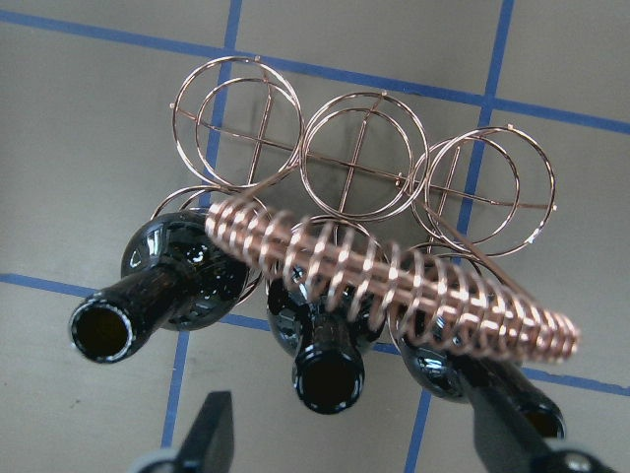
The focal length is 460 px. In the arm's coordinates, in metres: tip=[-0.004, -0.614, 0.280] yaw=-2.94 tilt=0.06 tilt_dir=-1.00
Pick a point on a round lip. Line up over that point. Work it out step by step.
Round lip: pixel (327, 378)
Where the gripper would land: (350, 392)
Offset right in the picture ~ -0.009 m
Offset up in the picture ~ 0.006 m
Picture right, in the arm's axes = (cos(yaw), sin(yaw)) = (cos(-2.94), sin(-2.94)) = (-0.980, -0.200)
Picture up, in the arm's axes = (-sin(yaw), cos(yaw)) = (0.200, -0.980)
Move = offset right * picture right + offset up * picture up = -0.009 * (-0.980, -0.200) + 0.006 * (0.200, -0.980) = (0.010, -0.004) m
Goal = tip + move = (-0.004, -0.614) + (0.010, -0.004) = (0.006, -0.618) m
Length of the move = sqrt(0.010**2 + (-0.004)**2) = 0.011 m
Lined up before the move (within 0.02 m)? 0.011 < 0.02, so yes
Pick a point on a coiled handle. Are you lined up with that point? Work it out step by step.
Coiled handle: pixel (394, 281)
Where the gripper would land: (350, 392)
Offset right in the picture ~ 0.006 m
Offset up in the picture ~ 0.052 m
Picture right, in the arm's axes = (cos(yaw), sin(yaw)) = (cos(-2.94), sin(-2.94)) = (-0.980, -0.200)
Picture up, in the arm's axes = (-sin(yaw), cos(yaw)) = (0.200, -0.980)
Move = offset right * picture right + offset up * picture up = 0.006 * (-0.980, -0.200) + 0.052 * (0.200, -0.980) = (0.005, -0.052) m
Goal = tip + move = (-0.004, -0.614) + (0.005, -0.052) = (0.001, -0.666) m
Length of the move = sqrt(0.005**2 + (-0.052)**2) = 0.052 m
Lined up (within 0.02 m)? 0.052 >= 0.02, so no
